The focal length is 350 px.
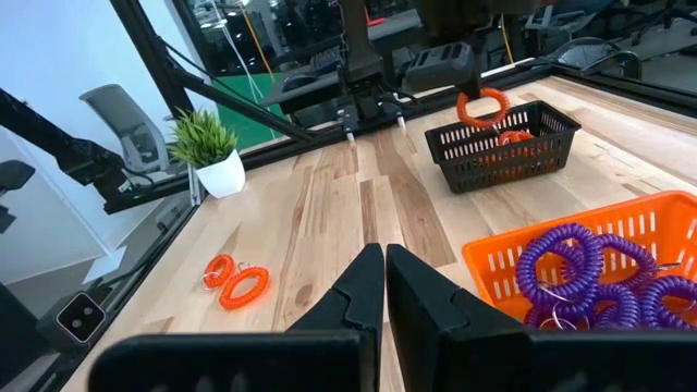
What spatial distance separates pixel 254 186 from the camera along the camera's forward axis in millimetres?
672

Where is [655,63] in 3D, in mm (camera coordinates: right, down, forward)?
(2280, -1008, 2658)

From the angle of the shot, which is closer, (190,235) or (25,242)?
(190,235)

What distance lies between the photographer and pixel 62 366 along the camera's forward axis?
0.373m

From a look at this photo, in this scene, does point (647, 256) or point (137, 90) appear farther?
point (137, 90)

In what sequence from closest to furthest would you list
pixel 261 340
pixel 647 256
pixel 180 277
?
1. pixel 261 340
2. pixel 647 256
3. pixel 180 277

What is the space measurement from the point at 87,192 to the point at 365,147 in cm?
313.7

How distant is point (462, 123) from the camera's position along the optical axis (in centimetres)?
47.9

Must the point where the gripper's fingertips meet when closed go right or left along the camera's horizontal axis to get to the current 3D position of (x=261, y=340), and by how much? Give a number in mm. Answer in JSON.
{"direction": "left", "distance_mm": 20}

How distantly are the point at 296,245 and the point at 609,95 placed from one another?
20.55 inches

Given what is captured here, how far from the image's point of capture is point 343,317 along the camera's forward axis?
62 mm

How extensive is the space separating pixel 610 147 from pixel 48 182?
3424 millimetres

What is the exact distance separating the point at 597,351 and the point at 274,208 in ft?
1.795

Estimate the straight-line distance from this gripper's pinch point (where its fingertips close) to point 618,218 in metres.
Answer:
0.220

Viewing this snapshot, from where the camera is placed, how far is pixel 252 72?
372.0 cm

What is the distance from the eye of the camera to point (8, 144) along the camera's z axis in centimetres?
245.6

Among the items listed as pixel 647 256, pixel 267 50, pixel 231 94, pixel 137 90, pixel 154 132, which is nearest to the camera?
pixel 647 256

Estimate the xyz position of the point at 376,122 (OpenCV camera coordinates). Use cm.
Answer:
(4.4, -15.1, 72.5)

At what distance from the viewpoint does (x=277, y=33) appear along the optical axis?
3.605m

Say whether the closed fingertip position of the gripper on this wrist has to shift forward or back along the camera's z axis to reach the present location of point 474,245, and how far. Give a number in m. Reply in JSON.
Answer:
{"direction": "forward", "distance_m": 0.145}

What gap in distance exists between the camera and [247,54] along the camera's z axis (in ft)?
12.099

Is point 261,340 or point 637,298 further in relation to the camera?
point 637,298

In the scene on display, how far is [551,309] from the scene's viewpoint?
22.1cm

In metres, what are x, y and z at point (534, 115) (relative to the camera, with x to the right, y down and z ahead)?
(0.235, -0.105, 0.461)

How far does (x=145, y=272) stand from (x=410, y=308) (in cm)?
54.0

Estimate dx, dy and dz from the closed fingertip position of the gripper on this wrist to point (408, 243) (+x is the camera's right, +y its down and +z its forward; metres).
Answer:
(0.047, 0.032, 0.270)

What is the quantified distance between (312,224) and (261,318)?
159mm
